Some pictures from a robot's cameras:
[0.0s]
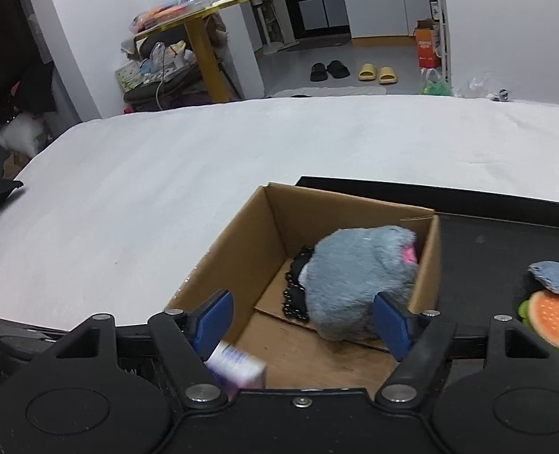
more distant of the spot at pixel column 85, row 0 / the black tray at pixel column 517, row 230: spot at pixel column 85, row 0
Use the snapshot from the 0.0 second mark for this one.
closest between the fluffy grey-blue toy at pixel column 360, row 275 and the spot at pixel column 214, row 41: fluffy grey-blue toy at pixel column 360, row 275
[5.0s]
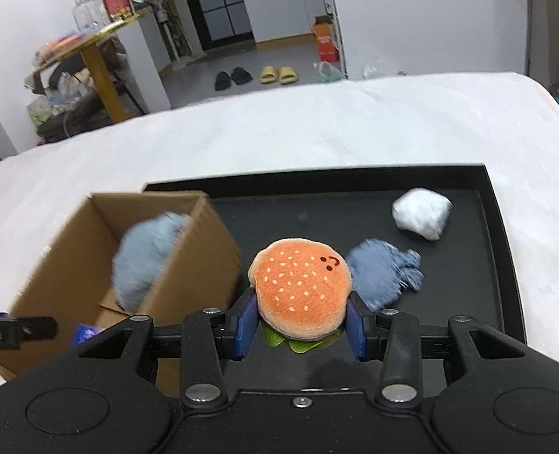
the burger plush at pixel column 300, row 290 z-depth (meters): 0.125
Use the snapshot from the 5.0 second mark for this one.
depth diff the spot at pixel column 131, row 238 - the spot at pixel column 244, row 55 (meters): -2.070
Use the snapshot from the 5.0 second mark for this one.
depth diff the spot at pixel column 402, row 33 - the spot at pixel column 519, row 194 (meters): 0.857
